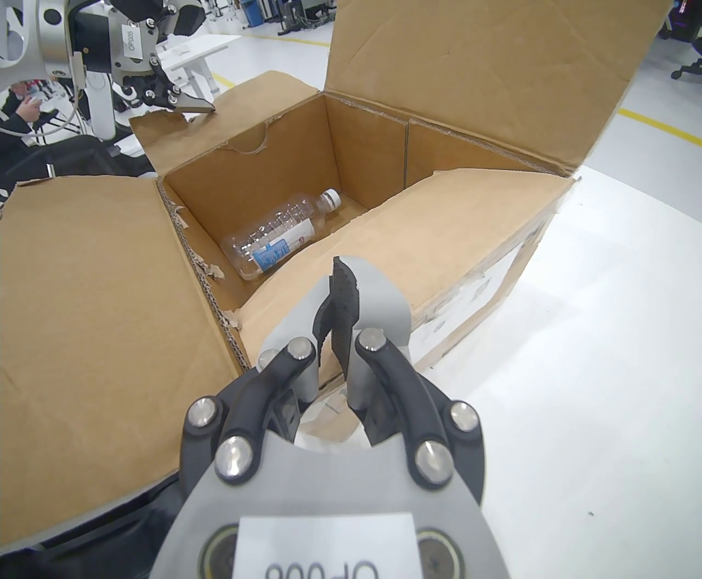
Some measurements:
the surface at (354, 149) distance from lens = 346 millimetres
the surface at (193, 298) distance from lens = 166 millimetres
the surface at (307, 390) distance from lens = 85 millimetres
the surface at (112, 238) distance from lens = 186 millimetres
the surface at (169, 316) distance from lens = 152 millimetres
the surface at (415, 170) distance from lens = 286 millimetres
